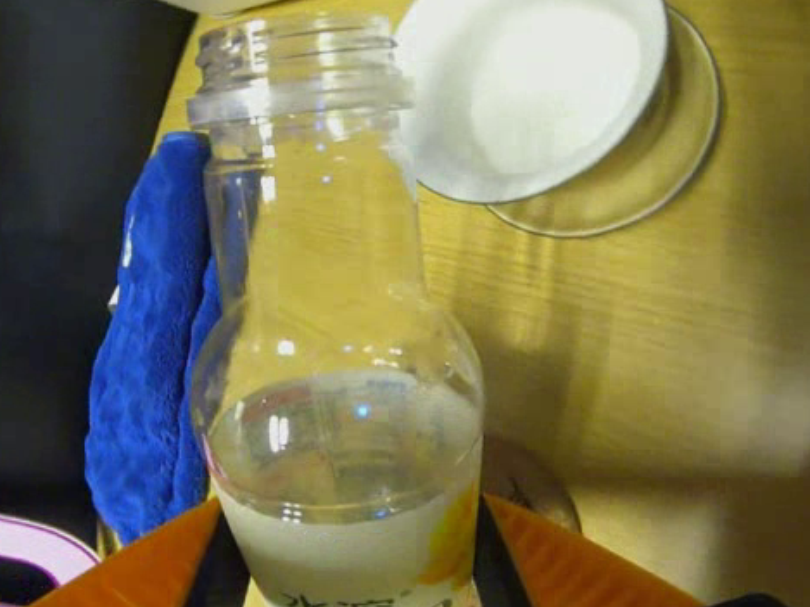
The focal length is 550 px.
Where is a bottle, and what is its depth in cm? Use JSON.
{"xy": [334, 370], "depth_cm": 9.0}
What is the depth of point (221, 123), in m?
0.082
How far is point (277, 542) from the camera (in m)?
0.095
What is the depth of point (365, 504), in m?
0.089
